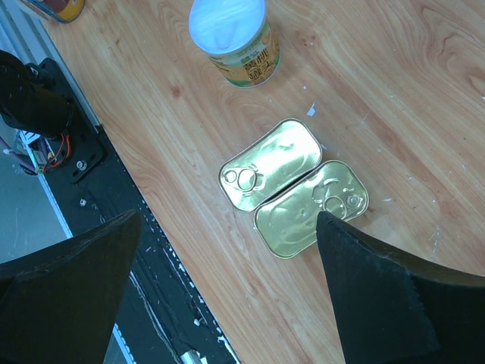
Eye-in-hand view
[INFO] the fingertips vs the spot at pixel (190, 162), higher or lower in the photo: lower
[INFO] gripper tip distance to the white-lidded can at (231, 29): 19.5 cm
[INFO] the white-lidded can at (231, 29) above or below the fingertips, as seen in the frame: above
